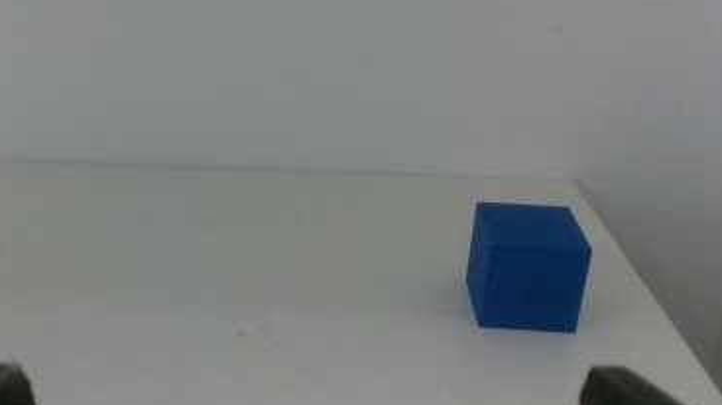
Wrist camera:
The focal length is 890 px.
Input: need distance point (301, 138) to the blue cube located at (530, 266)
Tell me briefly.
Output: Just about 10.1 inches.
Input: distance camera the blue cube located at (530, 266)
Answer in a sentence.
Output: The blue cube located at (530, 266) sits about 19.0 inches away.
Input: Estimate the distance between the camera and point (300, 154). Tell me briefly.
Output: 27.1 inches or so.
Input: How far into the scene is point (199, 223), counting from the camera? Tell me briefly.
Output: About 23.0 inches from the camera.
